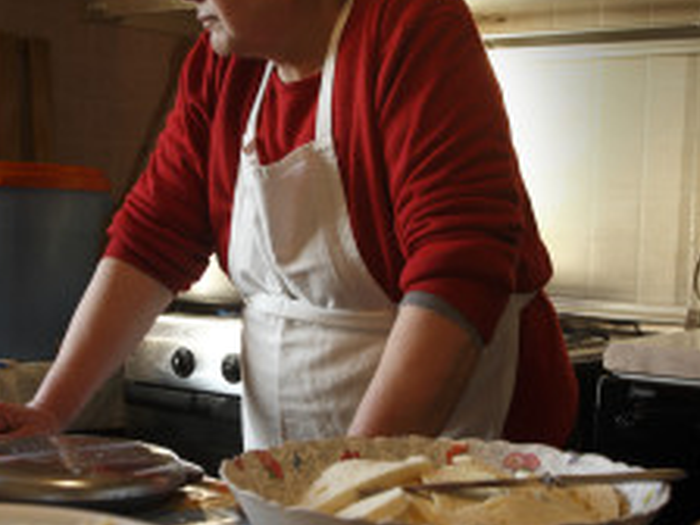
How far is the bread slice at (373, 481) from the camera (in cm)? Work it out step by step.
Edges: (300, 505), (426, 458)
Physical size ≈ 9.0 cm
Size in pixels = √((426 − 300)² + (505 − 458)²) = 134 px
Focal length ≈ 1230 px
Depth = focal length × physical size ÷ size in pixels = 1230 × 9.0 ÷ 134 = 82.6 cm
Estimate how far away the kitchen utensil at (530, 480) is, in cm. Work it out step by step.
Edges: (408, 488), (685, 474)
Physical size ≈ 18.4 cm
Size in pixels = √((685 − 408)² + (488 − 474)²) = 277 px
Depth = focal length × physical size ÷ size in pixels = 1230 × 18.4 ÷ 277 = 81.7 cm
